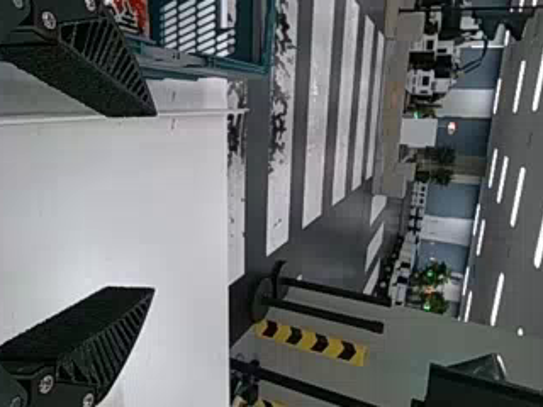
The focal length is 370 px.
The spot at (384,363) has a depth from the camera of eight feet.
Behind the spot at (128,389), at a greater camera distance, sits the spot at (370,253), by twenty-two feet.
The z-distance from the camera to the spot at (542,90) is twenty-two feet.
